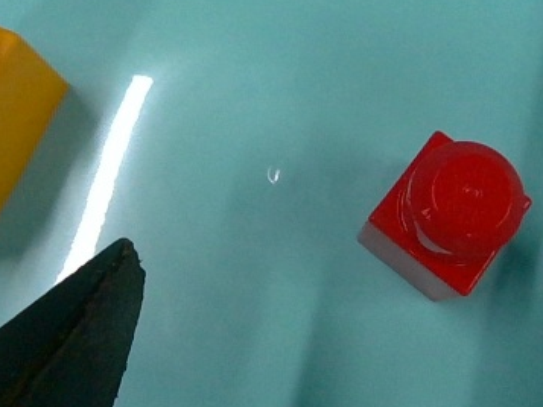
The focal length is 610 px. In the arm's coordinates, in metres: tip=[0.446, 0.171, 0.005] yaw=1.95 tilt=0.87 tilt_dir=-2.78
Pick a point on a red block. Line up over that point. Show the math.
Red block: at (447, 211)
Spot straight below the gripper: (360, 312)
Offset right in the image ≈ 0.015 m
Offset up in the image ≈ 0.017 m
Image right, in the arm's axes = (cos(yaw), sin(yaw)) = (cos(1.95), sin(1.95)) = (-0.370, 0.929)
Image up, in the arm's axes = (-sin(yaw), cos(yaw)) = (-0.929, -0.370)
Move = offset right · image right + offset up · image up = 0.015 · (-0.370, 0.929) + 0.017 · (-0.929, -0.370) = (-0.021, 0.008) m
Target = tip + move = (0.446, 0.171) + (-0.021, 0.008) = (0.425, 0.179) m
Distance to move = √((-0.021)² + 0.008²) = 0.022 m
Already lined up (within 0.02 m)? 0.022 ≥ 0.02, so no
